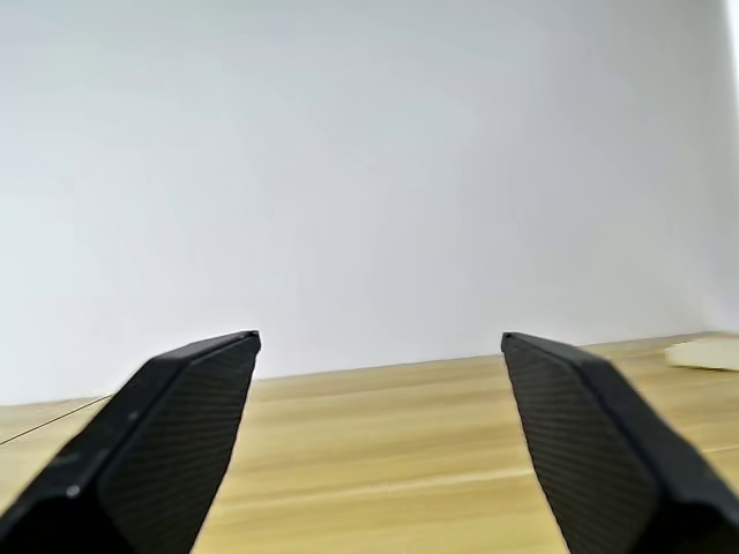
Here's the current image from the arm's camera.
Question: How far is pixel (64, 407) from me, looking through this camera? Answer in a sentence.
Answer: The estimated depth of pixel (64, 407) from the camera is 603 mm.

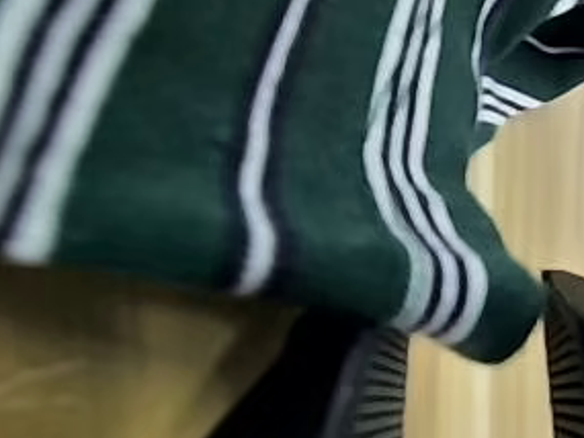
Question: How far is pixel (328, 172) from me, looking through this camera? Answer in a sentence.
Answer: The estimated depth of pixel (328, 172) from the camera is 80 mm.

